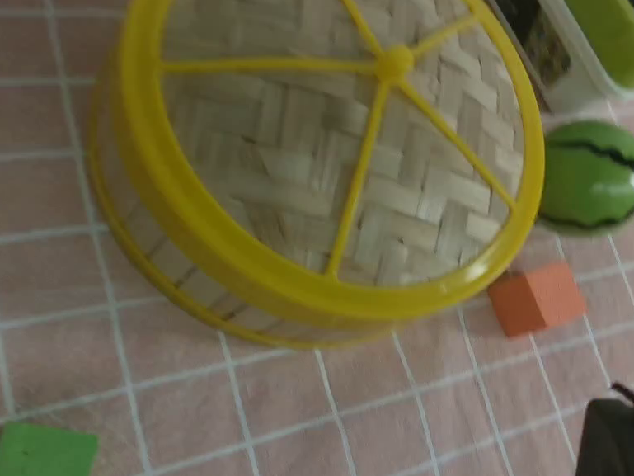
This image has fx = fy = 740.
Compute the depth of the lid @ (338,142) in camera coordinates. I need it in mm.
Approx. 319 millimetres.
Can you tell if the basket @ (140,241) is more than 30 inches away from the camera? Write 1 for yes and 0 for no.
0
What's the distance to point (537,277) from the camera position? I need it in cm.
Approx. 42.7 centimetres.
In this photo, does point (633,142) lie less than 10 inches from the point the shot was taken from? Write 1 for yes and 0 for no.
0
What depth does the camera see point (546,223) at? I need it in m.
Approx. 0.466 metres.
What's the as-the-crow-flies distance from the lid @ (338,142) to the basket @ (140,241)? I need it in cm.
Approx. 9.9 centimetres.
